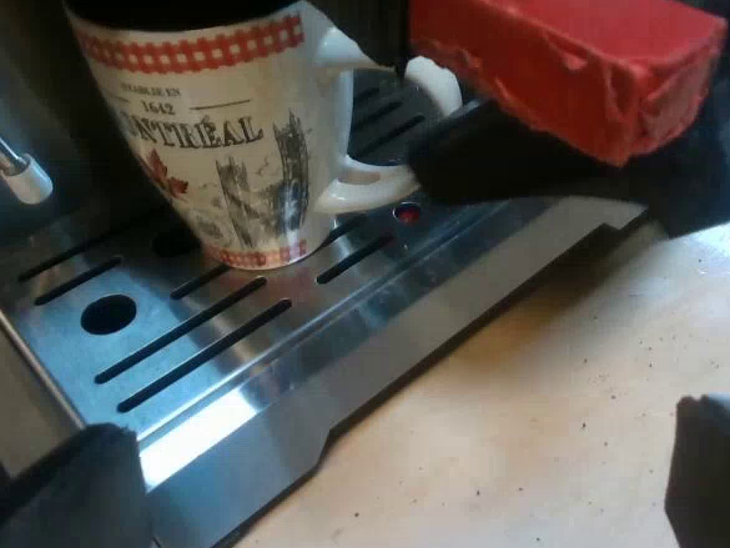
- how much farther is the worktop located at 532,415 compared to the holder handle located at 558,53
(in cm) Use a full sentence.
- In this image, the worktop located at 532,415 is behind the holder handle located at 558,53 by roughly 18.0 cm.
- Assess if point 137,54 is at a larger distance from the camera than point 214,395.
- no
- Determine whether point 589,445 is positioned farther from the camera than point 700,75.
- yes
